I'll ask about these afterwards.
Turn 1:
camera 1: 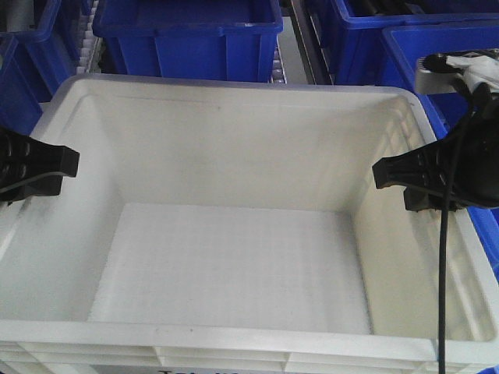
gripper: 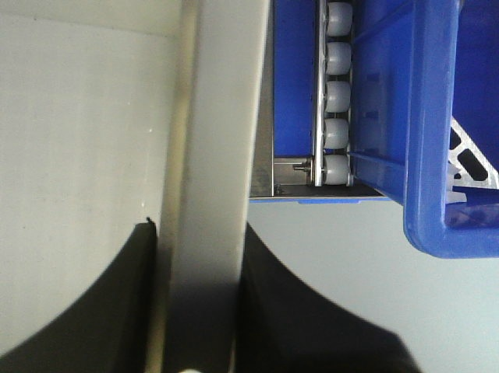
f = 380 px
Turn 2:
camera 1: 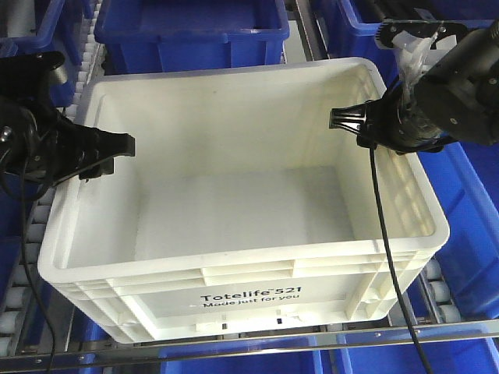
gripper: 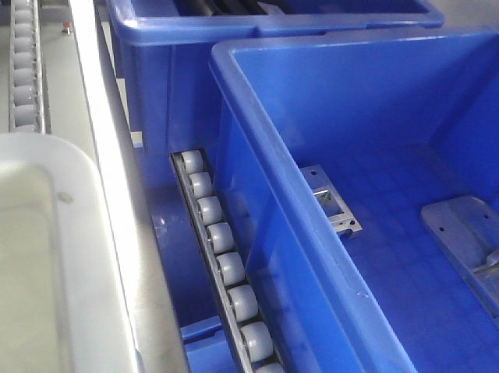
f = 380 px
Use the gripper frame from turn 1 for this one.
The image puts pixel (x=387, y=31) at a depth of 281mm.
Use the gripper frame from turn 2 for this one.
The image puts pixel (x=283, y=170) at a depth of 241mm.
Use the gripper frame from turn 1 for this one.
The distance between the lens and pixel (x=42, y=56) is 285mm.
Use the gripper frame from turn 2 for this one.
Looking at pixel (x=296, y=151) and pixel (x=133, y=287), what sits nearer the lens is pixel (x=133, y=287).
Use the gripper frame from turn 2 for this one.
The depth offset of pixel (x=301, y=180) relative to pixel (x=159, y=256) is -121mm.
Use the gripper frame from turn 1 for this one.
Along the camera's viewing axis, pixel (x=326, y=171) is 374mm out.
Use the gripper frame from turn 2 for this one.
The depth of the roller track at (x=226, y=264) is 392mm.
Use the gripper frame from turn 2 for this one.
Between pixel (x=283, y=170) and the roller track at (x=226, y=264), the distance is 184mm.
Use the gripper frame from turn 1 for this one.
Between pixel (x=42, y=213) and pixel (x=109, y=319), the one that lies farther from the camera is pixel (x=42, y=213).
